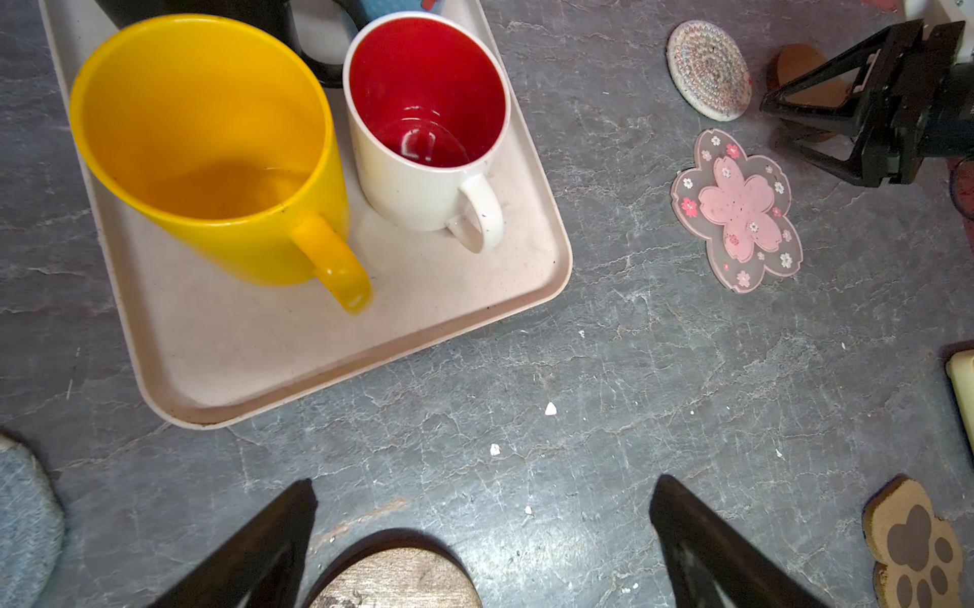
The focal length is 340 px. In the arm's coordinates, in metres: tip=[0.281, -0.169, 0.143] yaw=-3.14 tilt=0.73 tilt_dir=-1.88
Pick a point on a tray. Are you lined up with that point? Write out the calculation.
Tray: pixel (369, 337)
Spot straight below the gripper: (424, 433)
Error right in the picture ≈ -0.037 m
Error up in the picture ≈ 0.056 m
Picture right, in the arm's axes = (cos(yaw), sin(yaw)) = (cos(-3.14), sin(-3.14)) = (-1.000, -0.002)
Picture up, in the arm's axes = (-sin(yaw), cos(yaw)) = (0.002, -1.000)
Move = error right × picture right + error up × picture up = -0.037 × (-1.000, -0.002) + 0.056 × (0.002, -1.000) = (0.037, -0.056) m
Goal = tip + move = (0.281, -0.169) + (0.037, -0.056) = (0.318, -0.225) m
Distance to move = √(0.037² + (-0.056)²) = 0.067 m
Lined up (within 0.02 m)? 0.067 ≥ 0.02, so no
